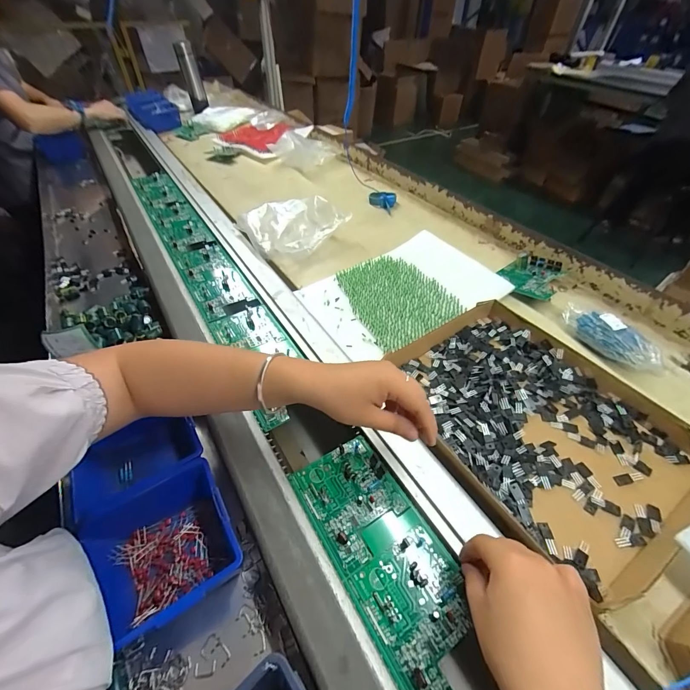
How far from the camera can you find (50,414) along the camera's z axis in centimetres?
23.7

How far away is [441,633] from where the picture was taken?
273 mm

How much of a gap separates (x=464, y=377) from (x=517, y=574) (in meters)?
0.249

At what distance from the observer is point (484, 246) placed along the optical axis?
0.664 metres

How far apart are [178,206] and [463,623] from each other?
93.7 cm

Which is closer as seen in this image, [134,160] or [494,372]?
[494,372]

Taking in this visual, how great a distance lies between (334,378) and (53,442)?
0.209m

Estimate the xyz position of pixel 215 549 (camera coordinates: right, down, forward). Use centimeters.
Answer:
(-13.4, 21.2, 34.9)

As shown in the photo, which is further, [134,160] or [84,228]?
[134,160]

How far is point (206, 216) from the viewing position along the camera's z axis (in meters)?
0.778

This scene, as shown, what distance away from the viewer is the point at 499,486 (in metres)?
0.348

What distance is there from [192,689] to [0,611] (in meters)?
0.182

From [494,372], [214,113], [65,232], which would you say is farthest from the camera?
[214,113]

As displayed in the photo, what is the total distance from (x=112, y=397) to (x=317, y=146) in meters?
0.945

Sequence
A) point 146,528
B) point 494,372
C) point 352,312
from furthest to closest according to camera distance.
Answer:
point 352,312
point 494,372
point 146,528

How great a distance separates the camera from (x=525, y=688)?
0.187 m

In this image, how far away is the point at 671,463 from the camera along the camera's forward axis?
1.191ft

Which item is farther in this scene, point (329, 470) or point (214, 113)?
point (214, 113)

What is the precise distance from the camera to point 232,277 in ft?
2.017

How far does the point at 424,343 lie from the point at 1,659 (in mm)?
446

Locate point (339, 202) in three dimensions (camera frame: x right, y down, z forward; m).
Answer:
(-0.014, -0.367, 0.862)

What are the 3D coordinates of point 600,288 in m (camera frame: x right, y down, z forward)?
(0.420, -0.094, 0.553)

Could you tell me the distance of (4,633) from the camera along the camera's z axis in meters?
0.185
